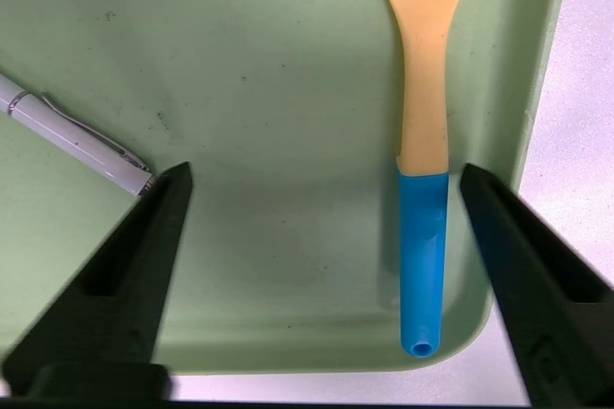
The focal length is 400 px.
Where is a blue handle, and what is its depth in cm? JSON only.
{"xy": [423, 188], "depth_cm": 11.8}
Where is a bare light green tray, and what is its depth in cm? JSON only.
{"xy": [235, 70], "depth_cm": 11.8}
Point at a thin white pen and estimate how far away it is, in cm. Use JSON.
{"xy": [106, 157], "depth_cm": 12.6}
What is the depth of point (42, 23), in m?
0.113
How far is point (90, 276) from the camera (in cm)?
8.4
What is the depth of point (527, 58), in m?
0.110
